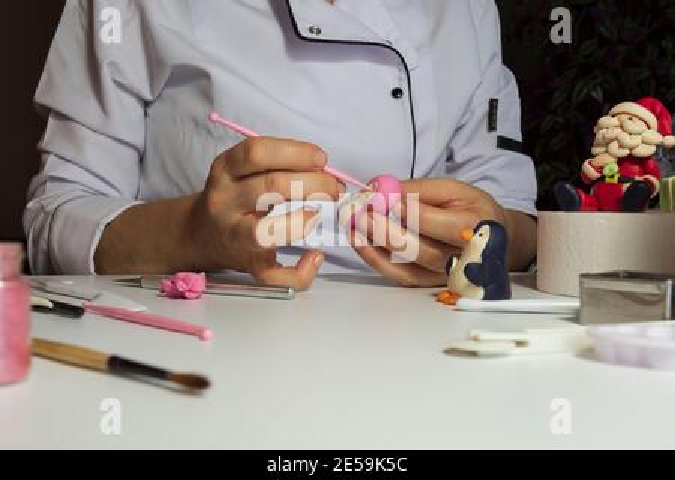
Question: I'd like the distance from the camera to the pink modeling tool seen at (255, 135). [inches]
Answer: 37.6 inches

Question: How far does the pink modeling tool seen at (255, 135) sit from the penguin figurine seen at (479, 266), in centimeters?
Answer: 20.1 centimeters

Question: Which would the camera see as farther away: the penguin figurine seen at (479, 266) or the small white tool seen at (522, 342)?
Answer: the penguin figurine

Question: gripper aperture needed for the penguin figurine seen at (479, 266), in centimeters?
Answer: 4.7 centimeters

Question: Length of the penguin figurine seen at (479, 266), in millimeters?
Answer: 68 millimeters

